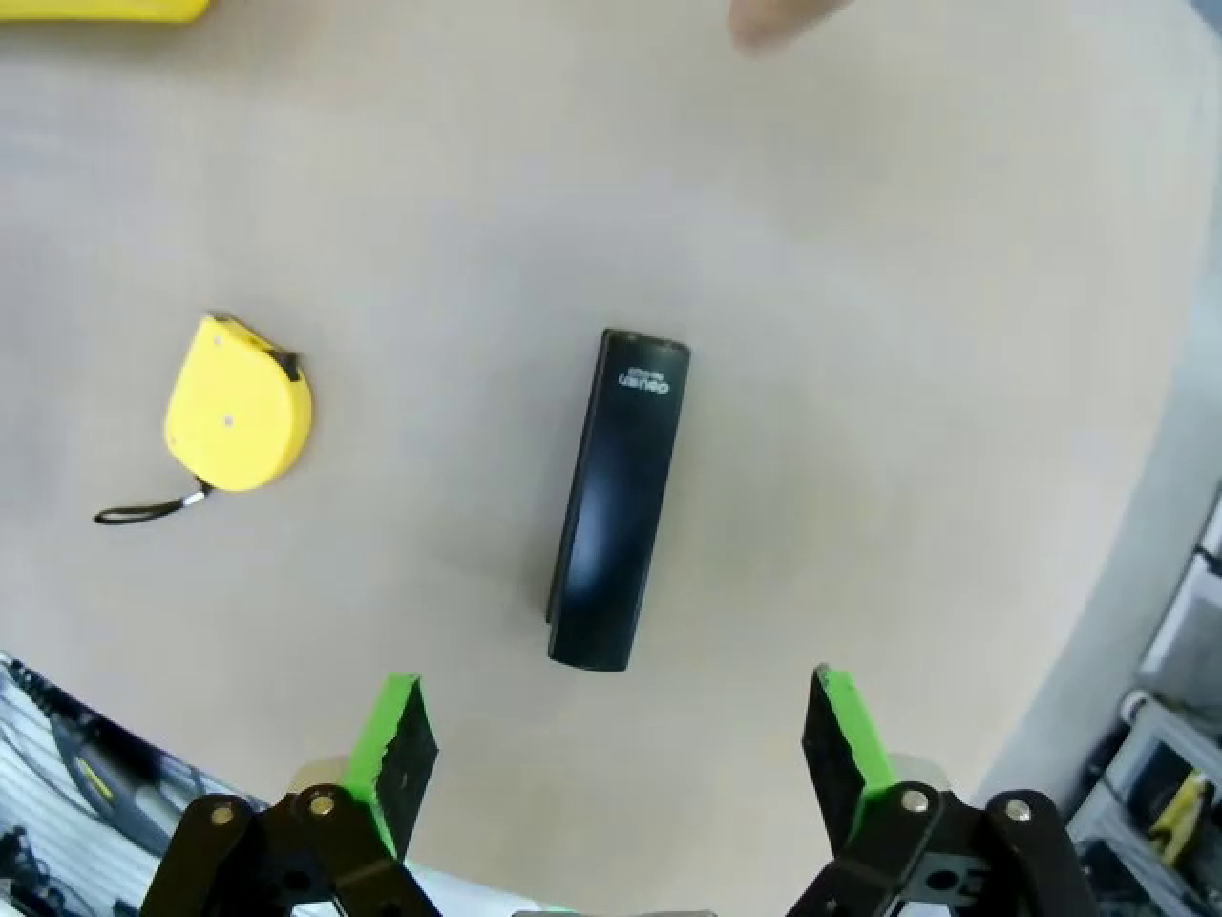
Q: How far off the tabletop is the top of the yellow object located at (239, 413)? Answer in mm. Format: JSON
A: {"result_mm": 23}
